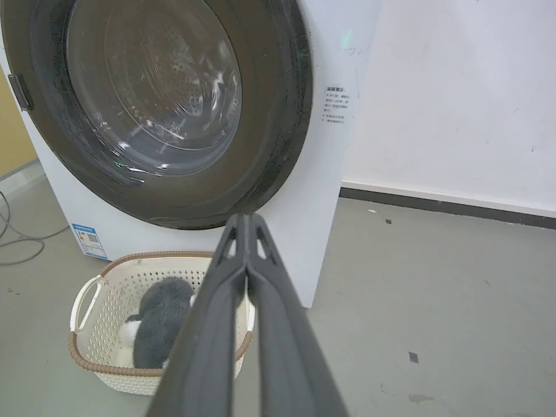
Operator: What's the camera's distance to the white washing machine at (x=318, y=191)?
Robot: Approximately 46.3 centimetres
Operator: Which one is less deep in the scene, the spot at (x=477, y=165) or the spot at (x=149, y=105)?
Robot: The spot at (x=149, y=105)
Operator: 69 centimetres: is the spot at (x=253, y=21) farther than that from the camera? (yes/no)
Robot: No
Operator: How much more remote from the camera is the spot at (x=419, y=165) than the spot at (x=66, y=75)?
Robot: Approximately 52.3 centimetres
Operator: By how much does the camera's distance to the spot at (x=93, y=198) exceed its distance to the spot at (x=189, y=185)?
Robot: Approximately 9.2 centimetres
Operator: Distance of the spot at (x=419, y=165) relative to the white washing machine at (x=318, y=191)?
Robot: Approximately 61.9 centimetres
